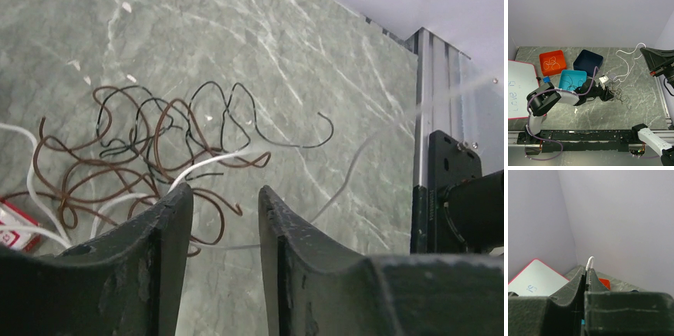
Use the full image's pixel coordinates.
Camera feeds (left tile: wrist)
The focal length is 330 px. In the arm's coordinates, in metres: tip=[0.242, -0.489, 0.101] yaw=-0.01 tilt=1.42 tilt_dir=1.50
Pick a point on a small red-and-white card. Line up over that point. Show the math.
Small red-and-white card: pixel (4, 217)
Where the gripper would land: (180, 240)
Gap right in the picture ≈ -0.098 m
Gap up in the picture ≈ -0.004 m
Picture right, in the arm's axes = (cos(yaw), sin(yaw)) = (cos(-0.01), sin(-0.01)) = (1.000, -0.010)
Picture up, in the arm's axes = (-sin(yaw), cos(yaw)) = (0.010, 1.000)
Move = gap right × picture right + gap up × picture up = -0.098 × (1.000, -0.010) + (-0.004) × (0.010, 1.000) = (-0.098, -0.003) m
New position = tip + move = (0.242, -0.489) + (-0.098, -0.003) = (0.144, -0.492) m
Length of the move = √((-0.098)² + (-0.003)²) = 0.098 m
Lined up before moving (within 0.02 m)? 0.098 ≥ 0.02, so no
